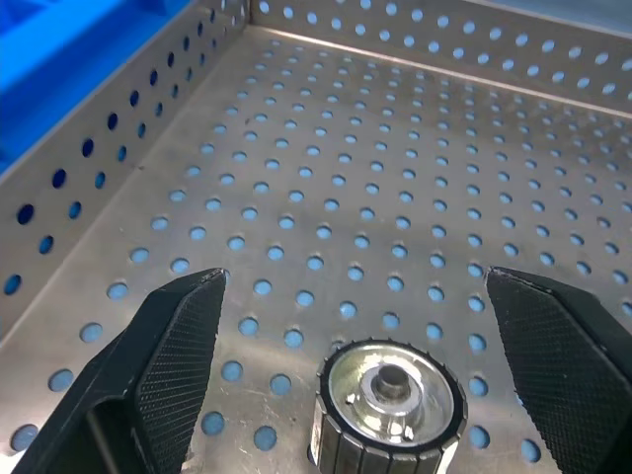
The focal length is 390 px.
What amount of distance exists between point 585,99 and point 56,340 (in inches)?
12.68

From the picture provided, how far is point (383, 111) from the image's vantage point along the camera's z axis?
229 millimetres

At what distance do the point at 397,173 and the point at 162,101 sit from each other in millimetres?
118

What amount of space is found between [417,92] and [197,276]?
20.3cm

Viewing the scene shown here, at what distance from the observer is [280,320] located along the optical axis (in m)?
0.140

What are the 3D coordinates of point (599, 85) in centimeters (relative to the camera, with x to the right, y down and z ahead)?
(18.5, -9.8, 24.8)

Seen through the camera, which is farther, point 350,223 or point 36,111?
point 350,223

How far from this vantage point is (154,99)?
173 millimetres

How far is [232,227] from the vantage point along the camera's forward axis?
161mm

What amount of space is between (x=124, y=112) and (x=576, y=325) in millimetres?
163

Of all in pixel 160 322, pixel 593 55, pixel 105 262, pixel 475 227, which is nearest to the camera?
pixel 160 322

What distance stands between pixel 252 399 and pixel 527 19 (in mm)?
257

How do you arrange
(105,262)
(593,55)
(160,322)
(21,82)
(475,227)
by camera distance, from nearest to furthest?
1. (160,322)
2. (21,82)
3. (105,262)
4. (475,227)
5. (593,55)

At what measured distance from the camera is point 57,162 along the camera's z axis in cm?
12.6

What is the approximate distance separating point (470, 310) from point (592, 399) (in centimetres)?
9.0

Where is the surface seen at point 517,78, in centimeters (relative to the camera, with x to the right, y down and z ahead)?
(13.6, -10.5, 25.5)

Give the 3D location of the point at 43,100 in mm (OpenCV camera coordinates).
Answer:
(-85, -43, 121)

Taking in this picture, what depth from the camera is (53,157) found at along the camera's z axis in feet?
0.404

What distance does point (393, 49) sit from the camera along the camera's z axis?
0.845 ft

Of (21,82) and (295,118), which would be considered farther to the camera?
(295,118)

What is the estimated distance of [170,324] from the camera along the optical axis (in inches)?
2.73

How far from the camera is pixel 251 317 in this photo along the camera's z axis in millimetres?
139

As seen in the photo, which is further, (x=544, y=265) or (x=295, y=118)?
(x=295, y=118)
